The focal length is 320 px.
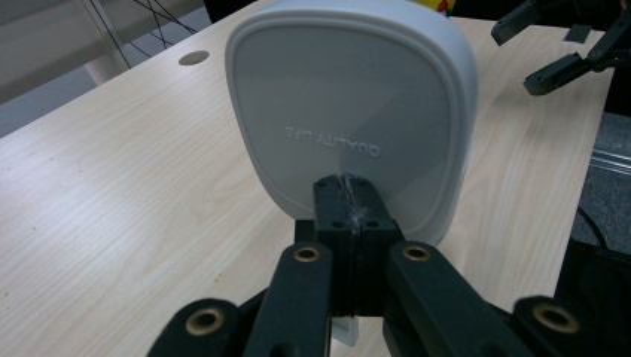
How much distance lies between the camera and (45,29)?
1190 mm

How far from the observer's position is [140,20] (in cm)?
140.6

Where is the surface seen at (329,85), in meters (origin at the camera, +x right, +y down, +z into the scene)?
(0.004, -0.026, 0.090)

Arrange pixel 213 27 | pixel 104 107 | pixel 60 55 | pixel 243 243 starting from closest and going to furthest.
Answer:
1. pixel 243 243
2. pixel 104 107
3. pixel 213 27
4. pixel 60 55

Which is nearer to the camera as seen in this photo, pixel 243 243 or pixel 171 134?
pixel 243 243

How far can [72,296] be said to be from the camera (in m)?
0.239

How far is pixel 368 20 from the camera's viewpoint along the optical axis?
75mm

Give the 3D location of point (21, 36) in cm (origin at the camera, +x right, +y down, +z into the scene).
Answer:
(-105.6, -51.1, 115.4)

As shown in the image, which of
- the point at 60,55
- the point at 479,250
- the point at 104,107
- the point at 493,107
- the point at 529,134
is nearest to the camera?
the point at 479,250

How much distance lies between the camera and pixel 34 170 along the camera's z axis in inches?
14.12

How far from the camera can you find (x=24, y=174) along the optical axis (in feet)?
1.165

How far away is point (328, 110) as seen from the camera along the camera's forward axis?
0.311 ft

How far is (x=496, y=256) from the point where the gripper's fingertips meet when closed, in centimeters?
16.1

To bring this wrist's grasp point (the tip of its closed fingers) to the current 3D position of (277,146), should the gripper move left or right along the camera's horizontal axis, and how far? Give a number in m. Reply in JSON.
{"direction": "left", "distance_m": 0.024}

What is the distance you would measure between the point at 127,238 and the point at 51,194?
128 mm

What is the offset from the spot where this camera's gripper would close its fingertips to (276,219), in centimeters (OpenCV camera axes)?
(-4.2, 2.6, 15.3)

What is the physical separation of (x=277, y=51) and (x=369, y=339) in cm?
17.3

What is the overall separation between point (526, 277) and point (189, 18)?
1754mm

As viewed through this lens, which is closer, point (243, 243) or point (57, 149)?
point (243, 243)

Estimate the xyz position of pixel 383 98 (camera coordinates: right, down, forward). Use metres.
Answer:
(0.018, -0.021, 0.085)

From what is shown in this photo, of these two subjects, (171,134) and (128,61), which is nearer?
(171,134)

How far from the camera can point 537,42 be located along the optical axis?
16.22 inches

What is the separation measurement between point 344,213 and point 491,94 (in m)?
0.330

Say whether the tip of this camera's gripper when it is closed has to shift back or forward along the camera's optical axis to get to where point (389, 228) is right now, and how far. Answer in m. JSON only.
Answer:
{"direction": "back", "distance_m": 0.034}

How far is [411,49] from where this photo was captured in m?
0.075

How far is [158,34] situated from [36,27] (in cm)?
46.4

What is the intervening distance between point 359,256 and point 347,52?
0.170ft
